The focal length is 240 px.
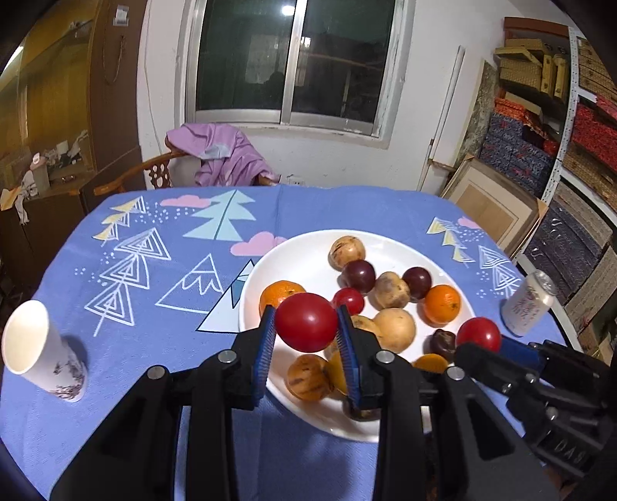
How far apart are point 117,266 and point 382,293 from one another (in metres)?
0.34

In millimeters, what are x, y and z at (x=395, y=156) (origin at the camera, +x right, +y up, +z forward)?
(529, 575, 1240)

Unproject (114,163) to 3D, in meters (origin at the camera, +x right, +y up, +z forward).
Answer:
(-0.836, 0.396, 0.733)

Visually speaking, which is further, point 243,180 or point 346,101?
point 346,101

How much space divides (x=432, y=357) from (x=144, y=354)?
10.35 inches

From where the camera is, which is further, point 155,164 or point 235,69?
point 235,69

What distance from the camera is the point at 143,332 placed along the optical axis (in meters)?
0.19

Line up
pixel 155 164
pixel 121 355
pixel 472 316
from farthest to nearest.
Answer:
pixel 155 164
pixel 472 316
pixel 121 355

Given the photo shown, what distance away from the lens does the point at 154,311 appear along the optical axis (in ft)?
0.70

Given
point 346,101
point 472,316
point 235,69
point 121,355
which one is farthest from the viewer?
point 346,101

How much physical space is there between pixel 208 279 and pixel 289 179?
43.75 inches

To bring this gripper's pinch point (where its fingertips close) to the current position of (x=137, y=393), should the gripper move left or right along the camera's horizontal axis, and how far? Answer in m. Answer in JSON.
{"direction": "left", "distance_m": 0.054}

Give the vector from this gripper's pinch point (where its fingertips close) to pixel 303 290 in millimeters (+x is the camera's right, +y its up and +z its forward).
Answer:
(-1, 2, 81)

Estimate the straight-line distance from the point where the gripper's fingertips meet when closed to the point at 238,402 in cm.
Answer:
7.0

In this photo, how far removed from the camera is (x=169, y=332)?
200 mm

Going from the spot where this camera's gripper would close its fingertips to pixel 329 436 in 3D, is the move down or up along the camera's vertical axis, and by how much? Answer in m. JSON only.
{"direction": "down", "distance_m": 0.112}

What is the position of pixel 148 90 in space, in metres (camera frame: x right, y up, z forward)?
(-0.791, 0.827, 0.782)

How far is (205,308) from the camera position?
0.23m

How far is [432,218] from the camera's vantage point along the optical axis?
448 millimetres

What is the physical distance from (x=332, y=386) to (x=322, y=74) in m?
1.37

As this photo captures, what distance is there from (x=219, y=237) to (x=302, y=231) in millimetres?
120

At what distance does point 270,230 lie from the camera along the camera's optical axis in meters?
0.34

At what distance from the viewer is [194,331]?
20.7 centimetres

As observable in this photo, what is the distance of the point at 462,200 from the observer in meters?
1.15

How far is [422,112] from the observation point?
1.05 meters

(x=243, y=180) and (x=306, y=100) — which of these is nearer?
(x=243, y=180)

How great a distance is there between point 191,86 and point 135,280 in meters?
1.24
